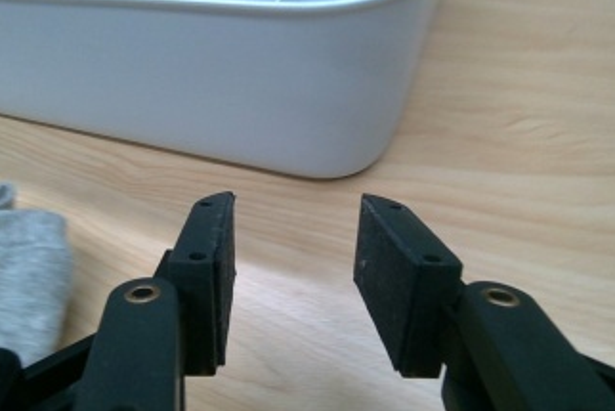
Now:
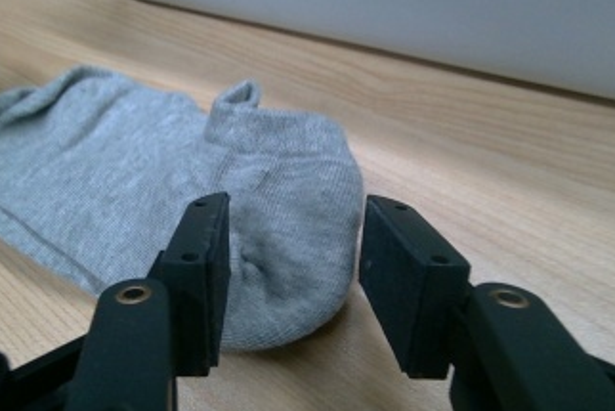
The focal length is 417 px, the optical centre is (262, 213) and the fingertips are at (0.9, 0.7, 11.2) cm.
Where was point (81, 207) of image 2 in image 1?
out of view
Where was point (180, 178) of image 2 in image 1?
out of view
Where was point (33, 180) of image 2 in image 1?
out of view
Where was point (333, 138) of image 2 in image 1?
[48, 228]
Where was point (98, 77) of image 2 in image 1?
out of view
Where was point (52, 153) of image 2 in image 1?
out of view
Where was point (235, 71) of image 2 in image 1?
[26, 167]
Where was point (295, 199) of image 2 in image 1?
[13, 280]
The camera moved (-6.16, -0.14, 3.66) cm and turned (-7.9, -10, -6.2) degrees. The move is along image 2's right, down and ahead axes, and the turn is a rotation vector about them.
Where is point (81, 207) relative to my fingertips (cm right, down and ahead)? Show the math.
In image 1: out of view, so can't triangulate
Depth by eye ≈ 13.7 cm
Right of the camera = (x - centre x) · depth / focal length = (81 - 262) · 13.7 / 417 = -5.9 cm
Down from the camera = (y - centre y) · depth / focal length = (207 - 213) · 13.7 / 417 = -0.2 cm
From the fingertips = (right, down, depth) - fingertips = (-5.9, -0.2, 13.7) - (0.9, 0.7, 11.2) = (-6.8, -0.9, 2.5) cm
Would the fingertips close on that exact spot? no
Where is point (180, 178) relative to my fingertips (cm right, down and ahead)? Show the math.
In image 1: out of view, so can't triangulate
Depth by eye ≈ 12.1 cm
Right of the camera = (x - centre x) · depth / focal length = (180 - 262) · 12.1 / 417 = -2.4 cm
Down from the camera = (y - centre y) · depth / focal length = (178 - 213) · 12.1 / 417 = -1.0 cm
From the fingertips = (right, down, depth) - fingertips = (-2.4, -1.0, 12.1) - (0.9, 0.7, 11.2) = (-3.3, -1.7, 0.9) cm
Would the fingertips close on that exact spot? maybe
